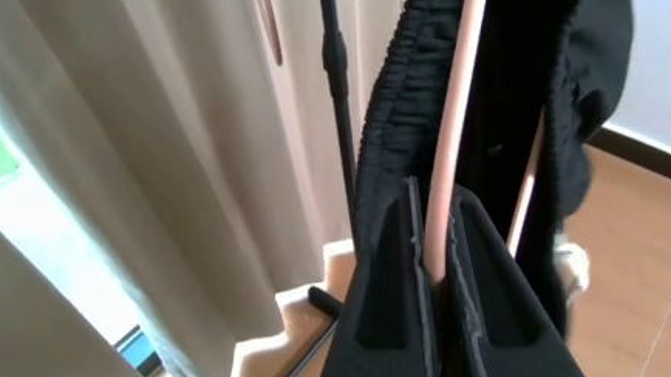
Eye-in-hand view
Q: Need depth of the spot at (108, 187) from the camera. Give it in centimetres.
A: Approximately 73.4 cm.
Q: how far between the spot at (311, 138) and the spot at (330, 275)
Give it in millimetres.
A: I get 485 mm.
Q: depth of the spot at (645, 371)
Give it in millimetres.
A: Close to 1145 mm.
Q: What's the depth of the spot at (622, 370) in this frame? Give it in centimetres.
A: About 115.6 cm from the camera.
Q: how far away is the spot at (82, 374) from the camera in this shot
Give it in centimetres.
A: 84.7 cm from the camera.
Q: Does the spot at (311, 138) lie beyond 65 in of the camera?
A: no
